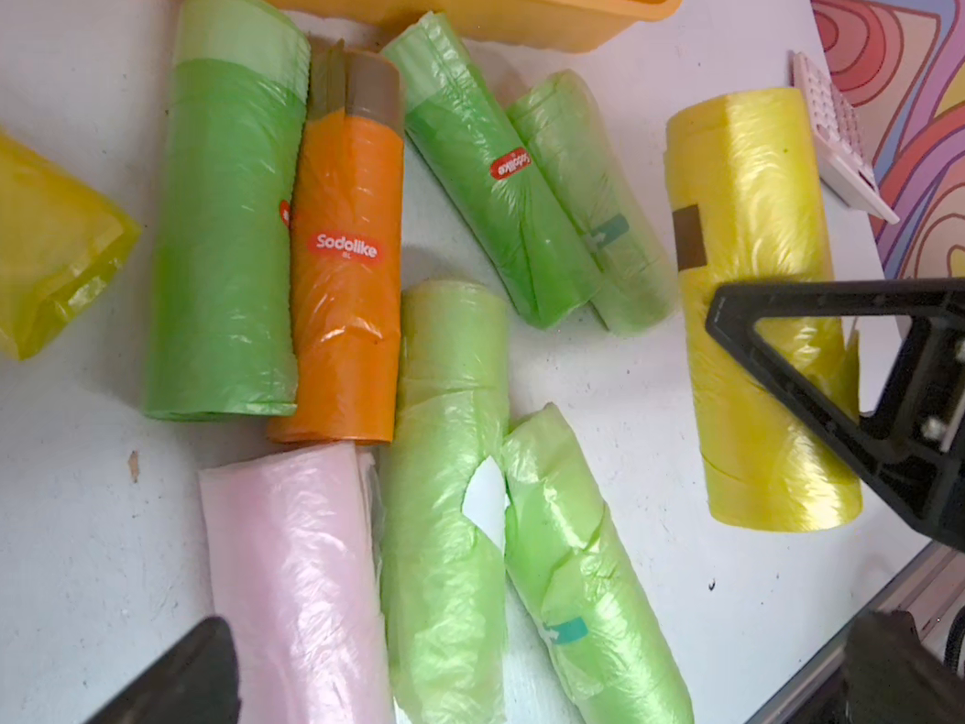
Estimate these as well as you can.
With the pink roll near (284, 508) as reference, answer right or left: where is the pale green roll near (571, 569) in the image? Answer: Right
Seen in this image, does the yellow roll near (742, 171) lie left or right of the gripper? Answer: Right
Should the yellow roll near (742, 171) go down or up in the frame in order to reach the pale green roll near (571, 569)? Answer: Down
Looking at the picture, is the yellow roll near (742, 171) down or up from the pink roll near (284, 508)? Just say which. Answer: Up
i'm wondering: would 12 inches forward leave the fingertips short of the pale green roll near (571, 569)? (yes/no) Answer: No
